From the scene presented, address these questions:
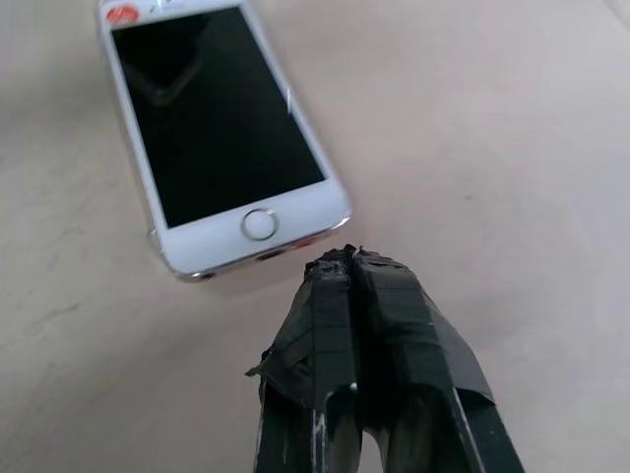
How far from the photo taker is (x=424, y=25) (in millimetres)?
169

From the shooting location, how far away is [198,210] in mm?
117

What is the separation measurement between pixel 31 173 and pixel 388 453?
0.430 feet

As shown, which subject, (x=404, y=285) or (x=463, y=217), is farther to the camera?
(x=463, y=217)

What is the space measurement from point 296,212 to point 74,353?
0.07m

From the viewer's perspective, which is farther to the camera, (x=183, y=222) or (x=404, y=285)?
(x=183, y=222)

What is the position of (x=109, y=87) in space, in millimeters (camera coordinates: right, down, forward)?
(-71, -53, 136)

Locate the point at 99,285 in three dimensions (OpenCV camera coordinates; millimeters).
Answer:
(-62, 15, 114)

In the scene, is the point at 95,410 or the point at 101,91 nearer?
the point at 95,410

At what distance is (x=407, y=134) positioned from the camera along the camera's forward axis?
0.14 meters

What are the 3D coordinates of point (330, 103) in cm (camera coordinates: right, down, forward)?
(0.8, -4.9, 14.5)

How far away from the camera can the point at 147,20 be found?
0.15 m

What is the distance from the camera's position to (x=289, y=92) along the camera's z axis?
0.461 ft

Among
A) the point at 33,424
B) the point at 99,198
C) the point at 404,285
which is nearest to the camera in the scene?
the point at 404,285

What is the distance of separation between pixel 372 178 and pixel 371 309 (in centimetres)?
7.7

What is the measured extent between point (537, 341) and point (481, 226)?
0.04 meters

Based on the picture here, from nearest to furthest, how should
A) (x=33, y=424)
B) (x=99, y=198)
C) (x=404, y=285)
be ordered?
(x=404, y=285), (x=33, y=424), (x=99, y=198)

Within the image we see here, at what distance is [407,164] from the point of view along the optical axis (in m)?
0.14

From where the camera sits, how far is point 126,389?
10.5cm

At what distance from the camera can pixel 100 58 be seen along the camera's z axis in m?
0.14

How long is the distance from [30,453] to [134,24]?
14.2cm

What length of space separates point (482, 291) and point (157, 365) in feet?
0.33

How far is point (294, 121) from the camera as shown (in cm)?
13.5
